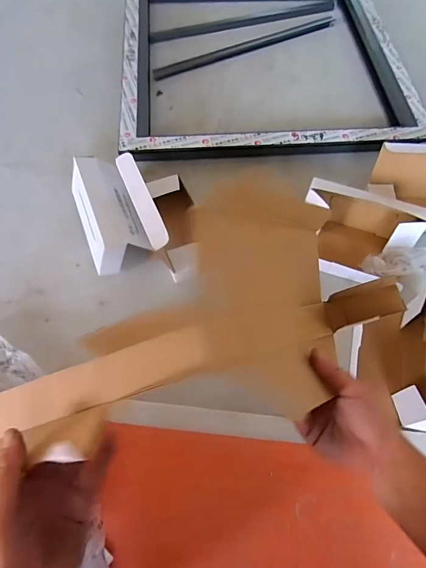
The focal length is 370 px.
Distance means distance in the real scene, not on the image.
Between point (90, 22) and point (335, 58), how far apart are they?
68.7cm

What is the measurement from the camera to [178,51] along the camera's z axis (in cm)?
107.9

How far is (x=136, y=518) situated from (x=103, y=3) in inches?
51.40

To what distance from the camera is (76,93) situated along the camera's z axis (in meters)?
0.954

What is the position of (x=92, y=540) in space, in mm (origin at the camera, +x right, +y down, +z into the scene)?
(-150, 319, 451)

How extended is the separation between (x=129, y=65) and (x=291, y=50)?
483 millimetres

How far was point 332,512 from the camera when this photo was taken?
515 millimetres

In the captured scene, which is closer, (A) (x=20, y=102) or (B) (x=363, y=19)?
(A) (x=20, y=102)

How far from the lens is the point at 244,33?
1152 mm

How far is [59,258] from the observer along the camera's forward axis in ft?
2.385

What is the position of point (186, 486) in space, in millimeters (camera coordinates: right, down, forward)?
(-39, 300, 539)

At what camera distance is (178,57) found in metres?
1.068

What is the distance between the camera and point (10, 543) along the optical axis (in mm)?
246

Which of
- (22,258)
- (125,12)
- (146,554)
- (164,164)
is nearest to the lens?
(146,554)

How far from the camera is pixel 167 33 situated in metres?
1.112

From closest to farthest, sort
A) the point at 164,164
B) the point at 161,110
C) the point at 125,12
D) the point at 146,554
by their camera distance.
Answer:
the point at 146,554 < the point at 164,164 < the point at 161,110 < the point at 125,12

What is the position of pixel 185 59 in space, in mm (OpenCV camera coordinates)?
(-78, -634, 1069)

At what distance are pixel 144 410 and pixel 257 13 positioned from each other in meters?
1.234

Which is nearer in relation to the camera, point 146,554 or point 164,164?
point 146,554

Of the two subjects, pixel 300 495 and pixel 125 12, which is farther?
pixel 125 12

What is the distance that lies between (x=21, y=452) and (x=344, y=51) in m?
1.228

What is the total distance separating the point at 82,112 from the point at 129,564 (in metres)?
0.929

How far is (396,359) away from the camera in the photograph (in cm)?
65.2
